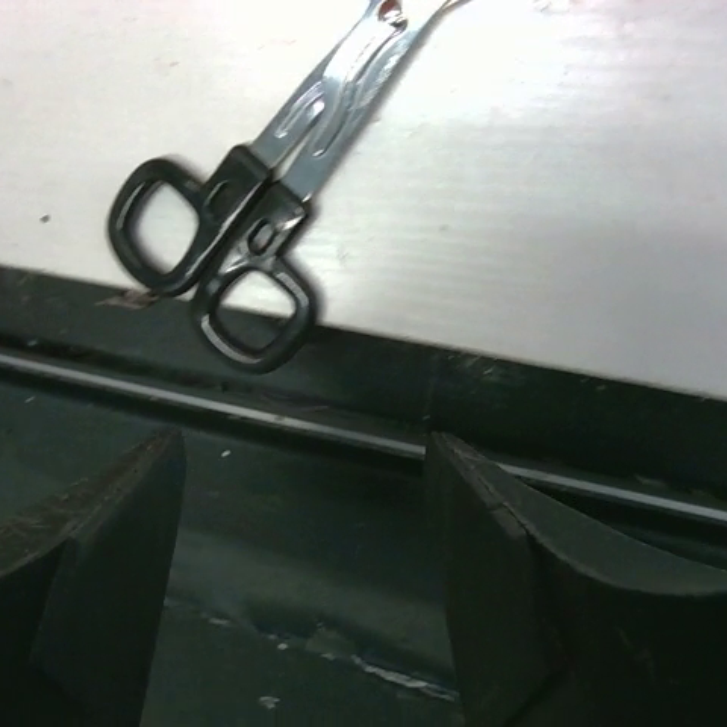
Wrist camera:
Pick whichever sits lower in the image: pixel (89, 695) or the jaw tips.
Pixel (89, 695)
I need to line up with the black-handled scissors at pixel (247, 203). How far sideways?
Left 1.4 centimeters
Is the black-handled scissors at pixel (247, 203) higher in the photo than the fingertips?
Yes
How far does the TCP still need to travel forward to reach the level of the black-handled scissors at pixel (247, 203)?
About 5.2 centimeters
